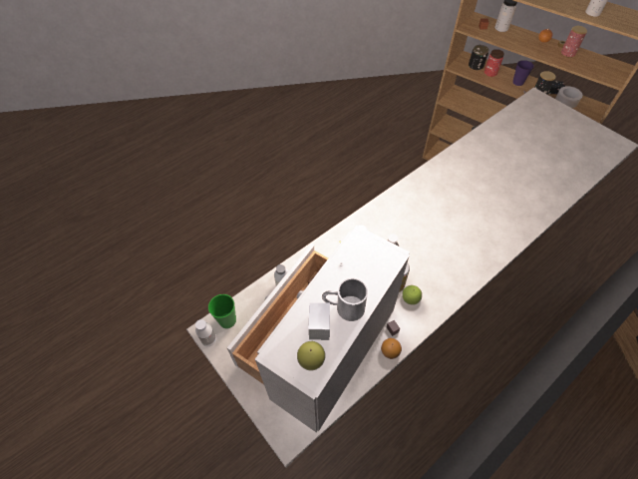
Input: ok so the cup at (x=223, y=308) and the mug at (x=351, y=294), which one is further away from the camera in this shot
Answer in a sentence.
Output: The cup is further away.
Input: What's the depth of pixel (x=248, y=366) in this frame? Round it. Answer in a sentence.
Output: I'd estimate 4 ft.
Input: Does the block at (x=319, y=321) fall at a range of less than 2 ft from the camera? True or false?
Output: false
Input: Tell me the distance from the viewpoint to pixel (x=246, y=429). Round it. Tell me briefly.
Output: Depth: 7 ft.
